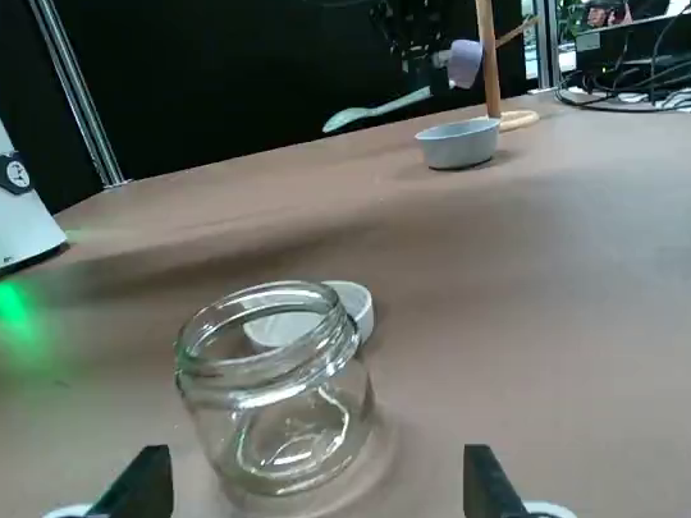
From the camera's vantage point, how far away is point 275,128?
130.4 cm

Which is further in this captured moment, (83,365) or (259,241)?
(259,241)

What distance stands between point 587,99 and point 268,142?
29.96 inches

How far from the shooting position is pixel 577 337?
27.1cm

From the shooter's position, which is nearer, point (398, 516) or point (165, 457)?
point (165, 457)

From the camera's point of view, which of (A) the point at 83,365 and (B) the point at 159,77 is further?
(B) the point at 159,77

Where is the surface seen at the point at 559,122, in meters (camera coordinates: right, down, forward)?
(0.375, -0.239, 0.869)

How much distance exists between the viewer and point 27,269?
69.8 cm

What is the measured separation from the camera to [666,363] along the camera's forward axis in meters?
0.234

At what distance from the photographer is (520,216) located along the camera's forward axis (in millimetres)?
467

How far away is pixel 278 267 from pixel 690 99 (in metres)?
0.747

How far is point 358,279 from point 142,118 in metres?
1.103

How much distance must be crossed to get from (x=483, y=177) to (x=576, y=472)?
19.13 inches

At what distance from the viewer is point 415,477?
203 millimetres

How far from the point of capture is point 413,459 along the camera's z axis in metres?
0.212

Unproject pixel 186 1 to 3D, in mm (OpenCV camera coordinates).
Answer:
(-379, -613, 1197)

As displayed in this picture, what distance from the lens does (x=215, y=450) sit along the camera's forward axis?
0.223 meters

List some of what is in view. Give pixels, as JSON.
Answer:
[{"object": "transparent spice bottle", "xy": [274, 397]}]
